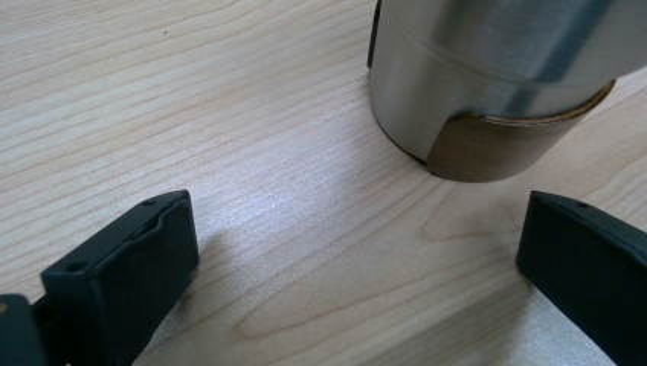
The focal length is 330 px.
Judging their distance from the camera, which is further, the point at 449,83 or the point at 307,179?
the point at 307,179

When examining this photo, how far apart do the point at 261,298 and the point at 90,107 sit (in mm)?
95

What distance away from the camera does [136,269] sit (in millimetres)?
62

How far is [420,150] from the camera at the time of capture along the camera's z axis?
0.351 ft

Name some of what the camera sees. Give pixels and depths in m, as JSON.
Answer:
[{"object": "steel cup", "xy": [489, 83], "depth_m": 0.075}]

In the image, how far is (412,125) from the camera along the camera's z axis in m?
0.102

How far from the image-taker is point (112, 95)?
0.124 metres

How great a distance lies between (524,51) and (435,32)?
18 mm

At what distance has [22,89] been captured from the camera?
0.124m

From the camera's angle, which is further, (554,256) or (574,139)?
(574,139)

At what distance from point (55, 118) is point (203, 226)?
7.2cm

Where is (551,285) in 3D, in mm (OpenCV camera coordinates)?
(54, 24, 77)

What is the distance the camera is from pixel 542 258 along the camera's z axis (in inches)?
3.11

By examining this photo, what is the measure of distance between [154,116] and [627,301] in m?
0.139

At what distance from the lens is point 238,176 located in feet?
0.361

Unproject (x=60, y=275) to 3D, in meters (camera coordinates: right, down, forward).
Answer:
(-0.041, 0.015, 0.051)

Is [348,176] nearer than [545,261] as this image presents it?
No

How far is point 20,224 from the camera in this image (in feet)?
0.334
